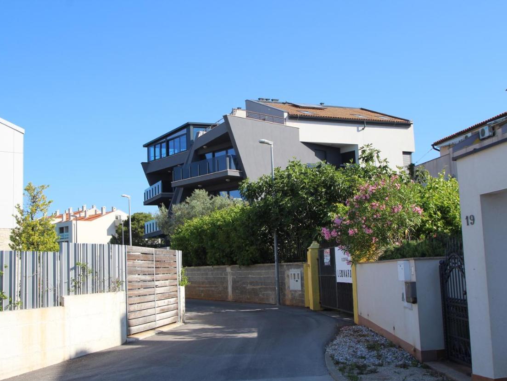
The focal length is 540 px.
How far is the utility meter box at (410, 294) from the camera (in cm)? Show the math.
Endpoints: (410, 281), (411, 303)
Physical span ≈ 37.1 cm
Span in pixels = √((411 − 410)² + (303 − 281)²) = 22 px
Distance = focal length × physical span ÷ span in pixels = 540 × 37.1 ÷ 22 = 910.6 cm
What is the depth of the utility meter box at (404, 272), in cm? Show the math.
Endpoints: (403, 260), (404, 281)
Physical span ≈ 35.8 cm
Span in pixels = √((404 − 403)² + (281 − 260)²) = 21 px
Distance = focal length × physical span ÷ span in pixels = 540 × 35.8 ÷ 21 = 920.6 cm
